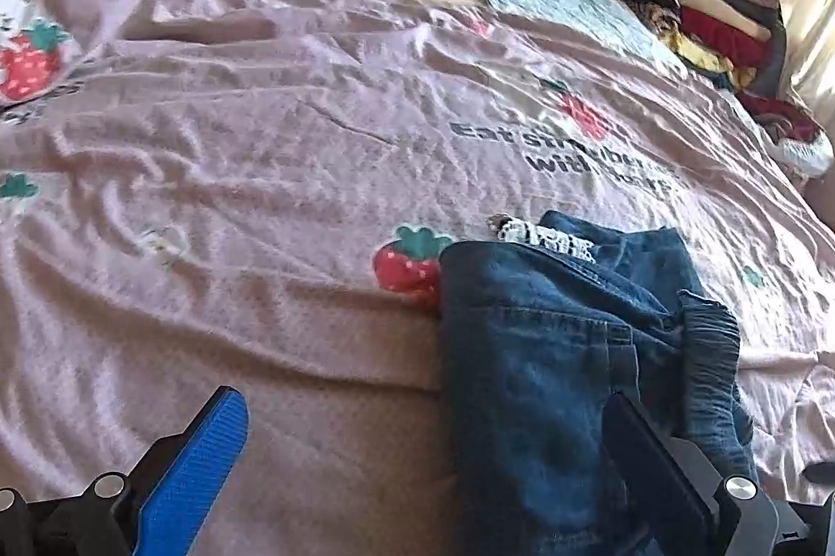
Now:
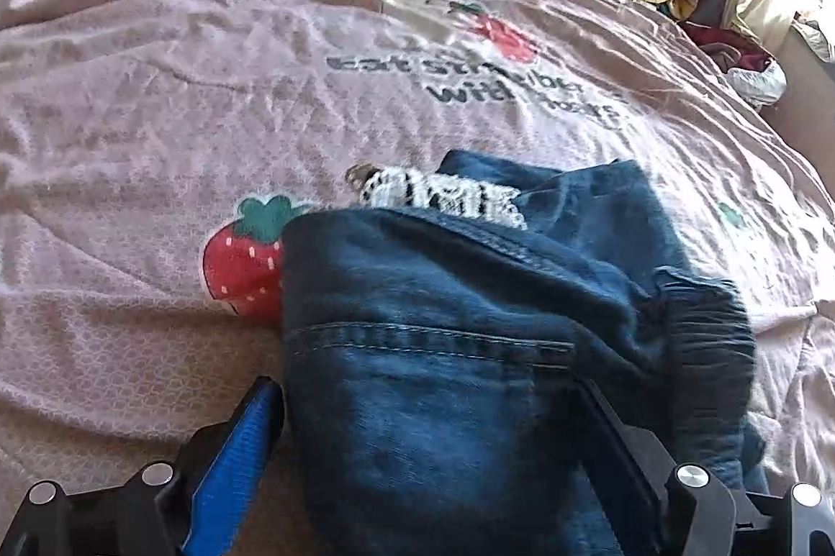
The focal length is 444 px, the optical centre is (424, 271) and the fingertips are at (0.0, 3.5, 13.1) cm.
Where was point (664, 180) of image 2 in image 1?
[700, 245]
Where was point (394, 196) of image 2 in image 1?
[518, 236]
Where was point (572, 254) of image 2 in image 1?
[625, 281]
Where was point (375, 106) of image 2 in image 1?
[489, 167]
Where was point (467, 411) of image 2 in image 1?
[563, 360]
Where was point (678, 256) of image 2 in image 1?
[698, 293]
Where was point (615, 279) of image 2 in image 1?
[651, 300]
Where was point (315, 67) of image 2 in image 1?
[442, 130]
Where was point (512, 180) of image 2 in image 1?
[589, 236]
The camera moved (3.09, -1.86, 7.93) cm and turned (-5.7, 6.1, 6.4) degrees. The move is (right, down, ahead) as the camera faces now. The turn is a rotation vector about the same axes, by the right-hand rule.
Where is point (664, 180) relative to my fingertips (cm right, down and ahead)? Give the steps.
Same point in image 1: (700, 245)
Lens distortion: too large to triangulate
Depth ≈ 27.7 cm
Right of the camera ≈ 17.0 cm
Down from the camera ≈ -6.4 cm
Offset = (right, down, depth) - fingertips = (17.0, -6.4, 27.7) - (0.0, 3.5, 13.1) = (17.0, -9.9, 14.6) cm
Would the fingertips close on that exact spot? no
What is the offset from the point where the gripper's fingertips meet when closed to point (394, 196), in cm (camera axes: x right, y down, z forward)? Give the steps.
Same point in image 1: (518, 236)
Lens distortion: small
Without the rotation = (518, 236) rotated by (5.7, -6.1, -6.4) degrees = (464, 184)
Parallax in x = 464 - 394 = 70 px
Pixels from centre = 464 - 424 = 40 px
Depth = (focal length × move right - pixels from centre × move ahead) / parallax = (444 × 3.09 - 40 × 7.93) / 70 = (1371.96 - 317.2) / 70 = 1054.76 / 70 = 15.1 cm
Right of the camera = (x - centre x) × depth / focal length = (394 - 424) × 15.1 / 444 = -1.0 cm
Down from the camera = (y - centre y) × depth / focal length = (196 - 271) × 15.1 / 444 = -2.6 cm
Offset = (right, down, depth) - fingertips = (-1.0, -2.6, 15.1) - (0.0, 3.5, 13.1) = (-1.0, -6.1, 2.0) cm
Would the fingertips close on that exact spot? no
